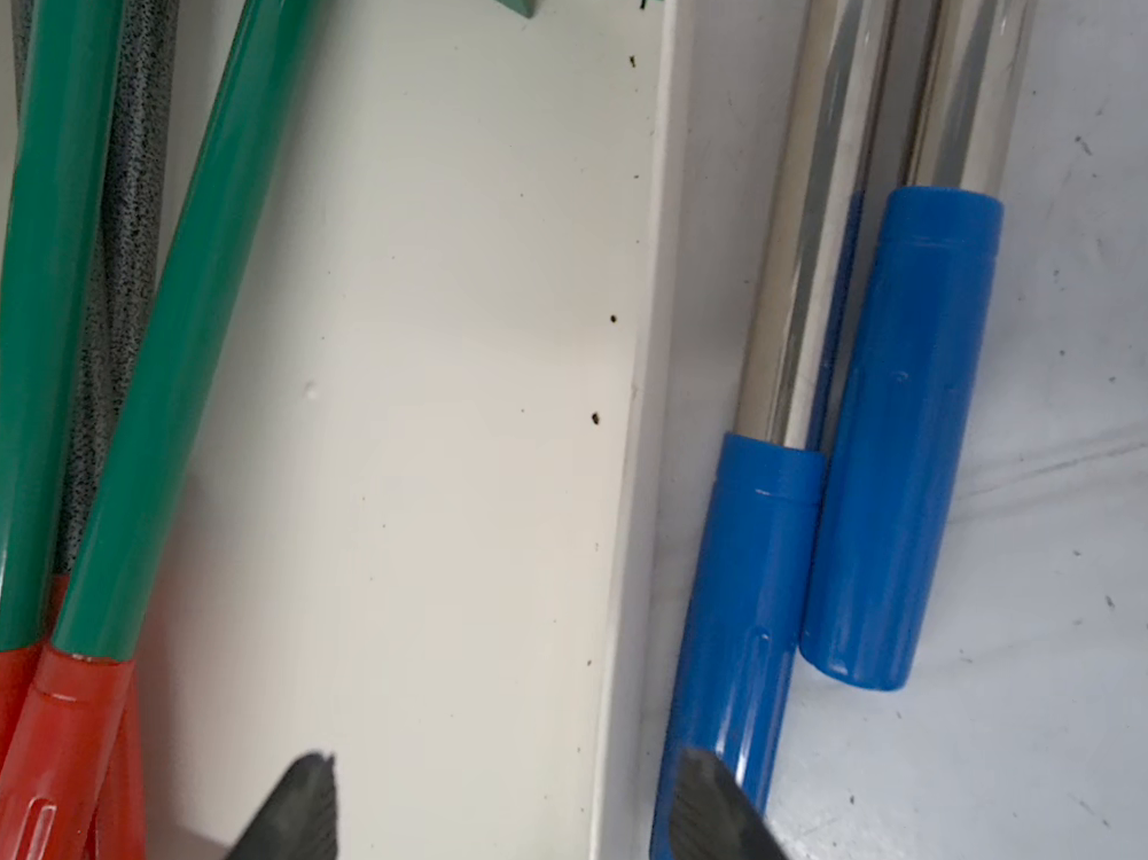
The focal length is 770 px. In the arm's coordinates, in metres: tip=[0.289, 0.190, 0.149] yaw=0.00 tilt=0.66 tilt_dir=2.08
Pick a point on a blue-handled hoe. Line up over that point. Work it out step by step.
Blue-handled hoe: at (910, 430)
Spot straight below the gripper: (679, 598)
Offset right in the picture ≈ 0.058 m
Offset up in the picture ≈ 0.044 m
Picture right, in the arm's axes = (cos(yaw), sin(yaw)) = (cos(0.00), sin(0.00)) = (1.000, 0.000)
Picture up, in the arm's axes = (-sin(yaw), cos(yaw)) = (0.000, 1.000)
Move = offset right * picture right + offset up * picture up = 0.058 * (1.000, 0.000) + 0.044 * (0.000, 1.000) = (0.058, 0.044) m
Goal = tip + move = (0.289, 0.190) + (0.058, 0.044) = (0.347, 0.234) m
Length of the move = sqrt(0.058^2 + 0.044^2) = 0.073 m
Lined up before the move (within 0.02 m)? 0.073 >= 0.02, so no
